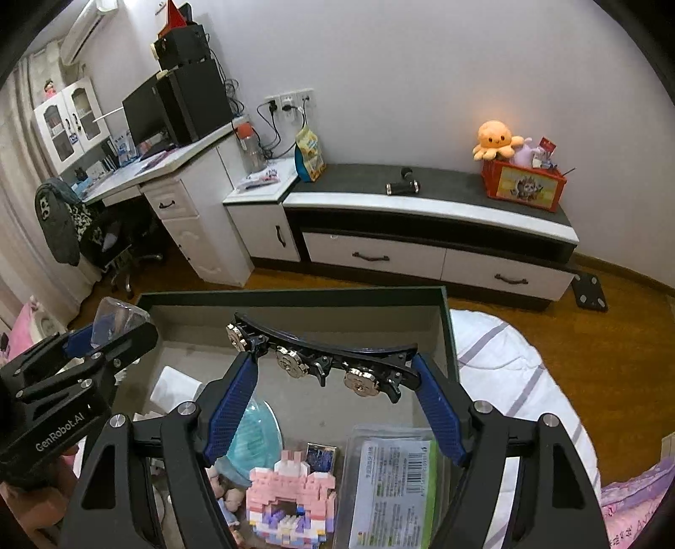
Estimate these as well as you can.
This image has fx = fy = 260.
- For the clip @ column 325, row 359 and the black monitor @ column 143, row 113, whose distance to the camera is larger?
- the black monitor
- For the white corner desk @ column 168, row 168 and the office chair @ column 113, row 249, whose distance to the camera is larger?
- the office chair
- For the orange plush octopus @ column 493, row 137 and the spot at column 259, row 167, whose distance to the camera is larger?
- the spot at column 259, row 167
